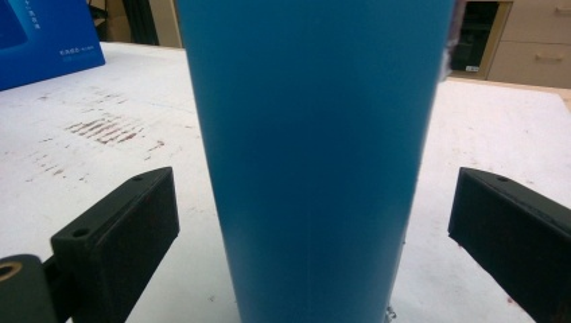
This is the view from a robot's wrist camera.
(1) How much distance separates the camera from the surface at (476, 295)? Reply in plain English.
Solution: Along the camera's viewing axis, the surface at (476, 295) is 11.3cm out.
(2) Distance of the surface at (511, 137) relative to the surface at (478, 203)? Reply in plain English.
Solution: In the real scene, the surface at (478, 203) and the surface at (511, 137) are separated by 18.4cm, point to point.
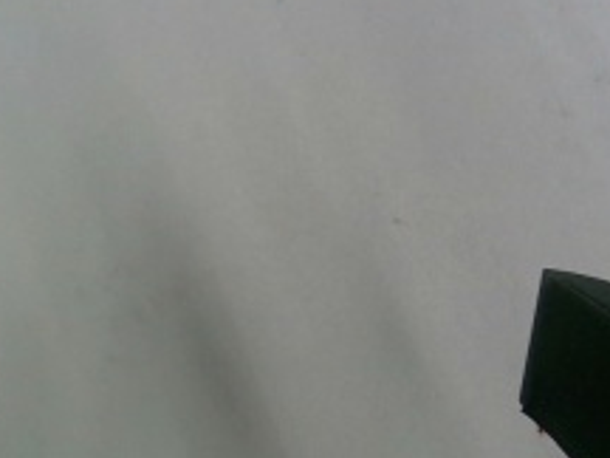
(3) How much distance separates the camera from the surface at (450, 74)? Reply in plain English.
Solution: Along the camera's viewing axis, the surface at (450, 74) is 16.6cm out.
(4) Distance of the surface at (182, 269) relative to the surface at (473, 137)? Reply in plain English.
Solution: In the real scene, the surface at (473, 137) and the surface at (182, 269) are separated by 8.1cm, point to point.
